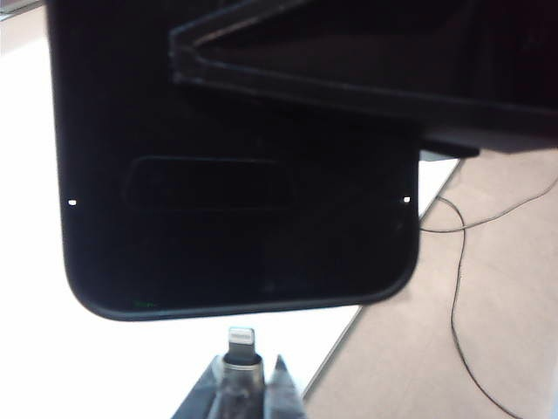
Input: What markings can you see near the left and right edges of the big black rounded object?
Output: Small white marks
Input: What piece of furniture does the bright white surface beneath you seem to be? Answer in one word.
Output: Table
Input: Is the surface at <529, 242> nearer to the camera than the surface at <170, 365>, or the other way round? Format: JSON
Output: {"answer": "surface at <170, 365>"}
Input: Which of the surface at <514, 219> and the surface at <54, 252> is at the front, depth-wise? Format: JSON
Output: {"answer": "surface at <54, 252>"}
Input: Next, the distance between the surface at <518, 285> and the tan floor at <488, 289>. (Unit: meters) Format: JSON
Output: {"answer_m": 0.12}
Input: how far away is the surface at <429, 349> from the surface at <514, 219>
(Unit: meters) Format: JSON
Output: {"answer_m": 0.74}
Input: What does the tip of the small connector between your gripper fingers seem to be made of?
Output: Shiny metal
